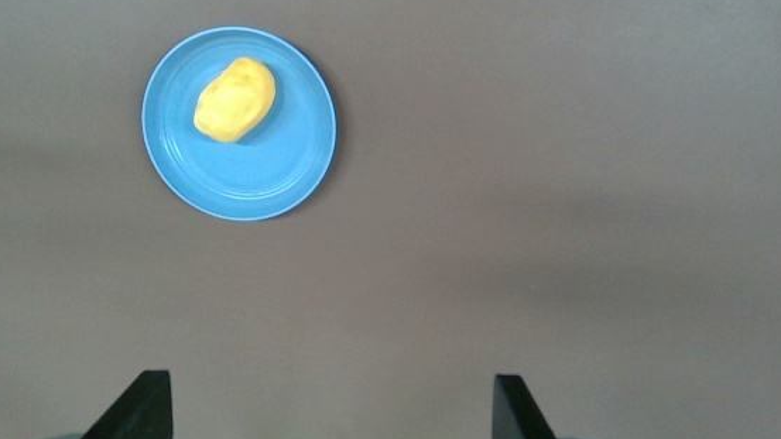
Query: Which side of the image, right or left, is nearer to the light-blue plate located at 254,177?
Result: left
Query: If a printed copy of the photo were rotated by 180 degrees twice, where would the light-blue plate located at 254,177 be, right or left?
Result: left
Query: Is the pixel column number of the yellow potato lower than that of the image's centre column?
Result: yes
